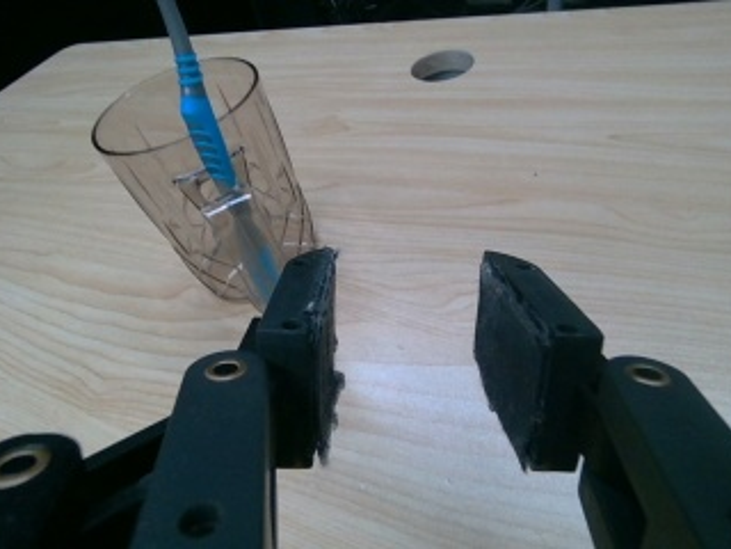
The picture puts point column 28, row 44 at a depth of 88.0 cm.
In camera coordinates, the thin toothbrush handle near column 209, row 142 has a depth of 18.4 cm.
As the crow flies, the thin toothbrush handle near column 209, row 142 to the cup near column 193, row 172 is 1.9 cm.
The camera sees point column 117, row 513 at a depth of 6.0 cm.
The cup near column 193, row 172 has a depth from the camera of 19.7 cm.
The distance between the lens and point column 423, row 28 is 44.3 cm.
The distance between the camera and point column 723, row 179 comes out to 24.8 cm.
